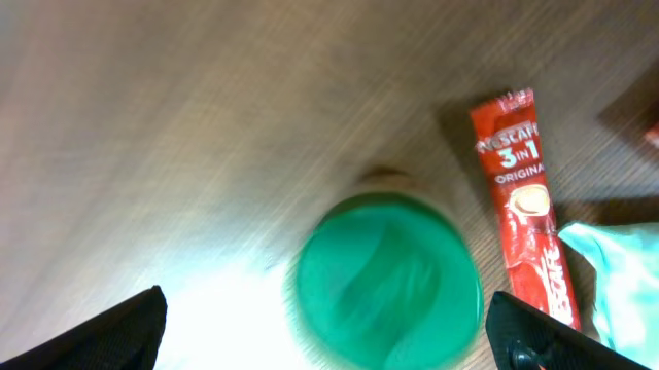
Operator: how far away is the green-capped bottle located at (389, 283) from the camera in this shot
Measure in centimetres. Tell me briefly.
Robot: The green-capped bottle located at (389, 283) sits about 11.4 cm away.
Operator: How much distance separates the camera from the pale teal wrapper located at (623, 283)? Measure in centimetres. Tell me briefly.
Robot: It's 14.3 cm away.
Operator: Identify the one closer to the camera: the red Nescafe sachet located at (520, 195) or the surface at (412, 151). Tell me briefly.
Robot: I'd say the red Nescafe sachet located at (520, 195).
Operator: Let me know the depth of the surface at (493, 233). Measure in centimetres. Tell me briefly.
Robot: The camera is 18.3 cm from the surface at (493, 233).
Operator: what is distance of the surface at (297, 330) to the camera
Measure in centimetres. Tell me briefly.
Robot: Looks like 22.0 cm.
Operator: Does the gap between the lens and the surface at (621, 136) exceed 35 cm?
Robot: no
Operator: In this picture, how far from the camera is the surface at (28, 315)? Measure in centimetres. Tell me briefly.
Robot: I'd say 27.8 cm.
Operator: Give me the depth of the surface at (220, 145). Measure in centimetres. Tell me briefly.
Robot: 21.3 cm from the camera.
